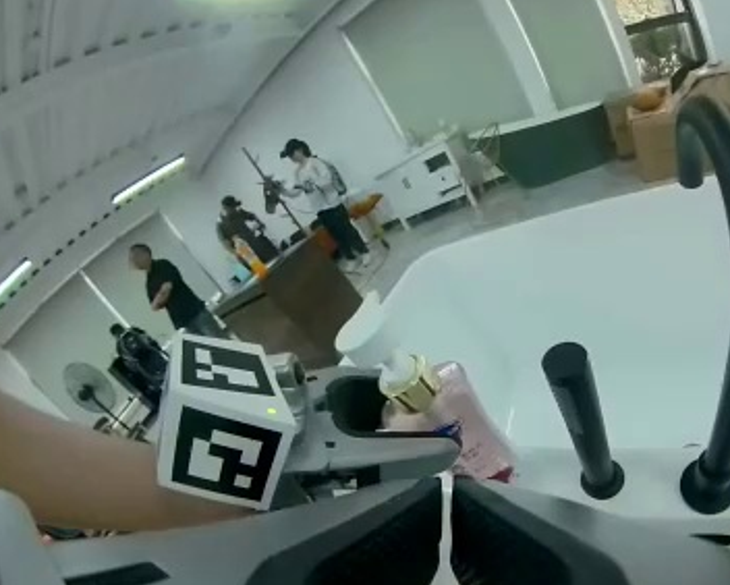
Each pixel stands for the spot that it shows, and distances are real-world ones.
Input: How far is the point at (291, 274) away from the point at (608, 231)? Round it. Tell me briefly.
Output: roughly 1.54m
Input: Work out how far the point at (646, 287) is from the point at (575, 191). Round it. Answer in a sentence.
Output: The distance is about 1.98m.
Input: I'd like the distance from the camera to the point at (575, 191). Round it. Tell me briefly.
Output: Estimated at 2.13m.
